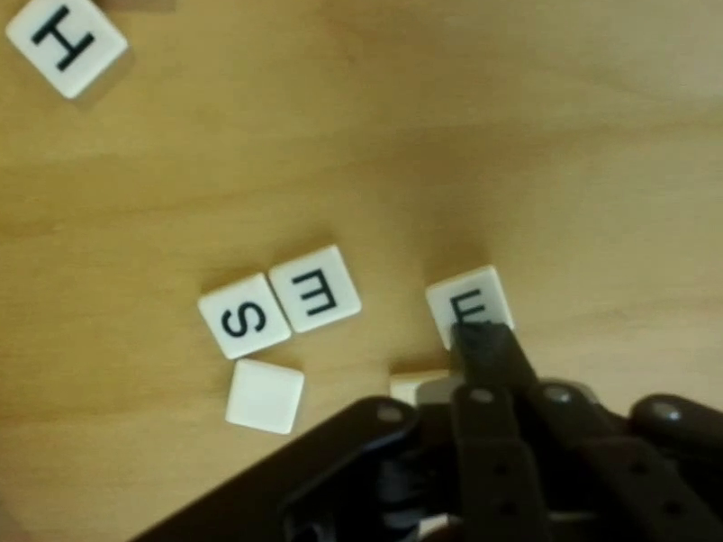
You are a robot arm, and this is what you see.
the blank tile seen at (266, 397) observed depth = 18 cm
measured distance the blank tile seen at (266, 397) to the spot at (230, 461) = 3 cm
depth at the spot at (344, 6) = 15 cm
the spot at (110, 386) z-depth = 18 cm
the spot at (110, 386) → the spot at (633, 116) length = 15 cm
the spot at (633, 116) distance from viewpoint = 15 cm
deeper object, the spot at (326, 212) vs the spot at (230, 461) = The spot at (230, 461)
